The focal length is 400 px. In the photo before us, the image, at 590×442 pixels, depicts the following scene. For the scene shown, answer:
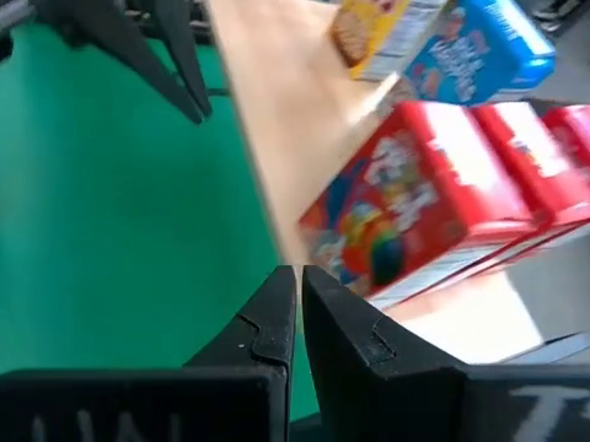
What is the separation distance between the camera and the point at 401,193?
0.644 ft

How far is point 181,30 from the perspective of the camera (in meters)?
0.182

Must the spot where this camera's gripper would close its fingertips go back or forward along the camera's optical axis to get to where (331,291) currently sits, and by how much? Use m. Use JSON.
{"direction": "back", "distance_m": 0.022}

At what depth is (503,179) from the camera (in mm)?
185

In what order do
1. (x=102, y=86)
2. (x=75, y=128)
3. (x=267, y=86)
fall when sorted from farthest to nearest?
(x=102, y=86)
(x=75, y=128)
(x=267, y=86)

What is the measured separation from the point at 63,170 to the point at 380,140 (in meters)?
0.321

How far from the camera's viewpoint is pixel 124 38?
0.172 m

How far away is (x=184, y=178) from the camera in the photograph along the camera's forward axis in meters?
0.434

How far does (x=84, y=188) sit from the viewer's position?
378 millimetres

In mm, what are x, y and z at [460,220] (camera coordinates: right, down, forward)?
(67, 0, 168)

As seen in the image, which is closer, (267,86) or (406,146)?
(406,146)

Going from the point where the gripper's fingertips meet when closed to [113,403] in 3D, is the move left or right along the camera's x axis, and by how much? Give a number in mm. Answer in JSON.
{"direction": "left", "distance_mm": 18}

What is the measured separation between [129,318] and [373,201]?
0.244m

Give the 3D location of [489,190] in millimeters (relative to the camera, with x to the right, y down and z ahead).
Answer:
(83, -13, 176)

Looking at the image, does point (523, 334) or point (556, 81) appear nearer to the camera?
point (523, 334)

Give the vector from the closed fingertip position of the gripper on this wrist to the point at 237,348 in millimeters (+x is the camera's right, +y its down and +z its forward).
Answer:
(-12, 2, -47)

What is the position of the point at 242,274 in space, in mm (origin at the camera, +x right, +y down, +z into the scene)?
(-54, 55, 408)

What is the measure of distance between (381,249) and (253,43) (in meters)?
0.247

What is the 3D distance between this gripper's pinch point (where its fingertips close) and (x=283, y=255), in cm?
16.0

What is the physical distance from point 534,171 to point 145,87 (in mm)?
425

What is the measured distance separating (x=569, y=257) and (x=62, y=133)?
2448 mm

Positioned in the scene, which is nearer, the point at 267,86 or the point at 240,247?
the point at 267,86

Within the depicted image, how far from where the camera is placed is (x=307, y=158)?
0.317 m

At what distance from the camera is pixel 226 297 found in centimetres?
38.8

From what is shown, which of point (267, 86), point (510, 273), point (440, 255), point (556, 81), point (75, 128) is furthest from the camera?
point (556, 81)

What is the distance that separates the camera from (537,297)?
189.6 centimetres

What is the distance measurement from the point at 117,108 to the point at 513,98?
38.9 centimetres
